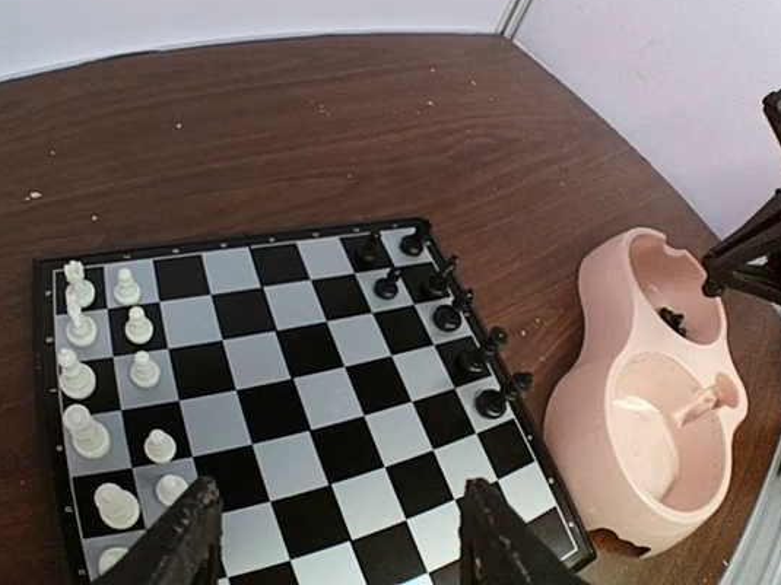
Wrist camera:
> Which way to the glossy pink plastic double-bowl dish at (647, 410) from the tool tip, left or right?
right
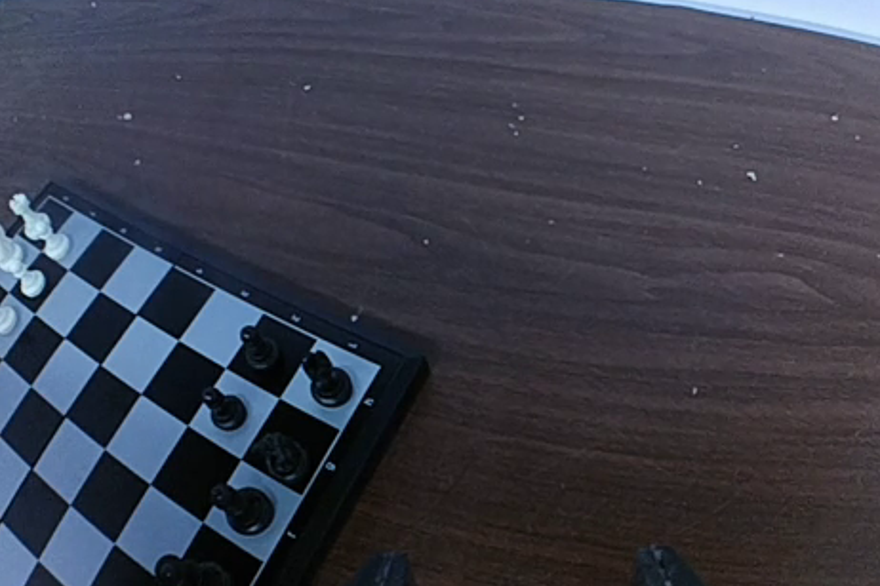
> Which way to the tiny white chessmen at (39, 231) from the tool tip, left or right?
left
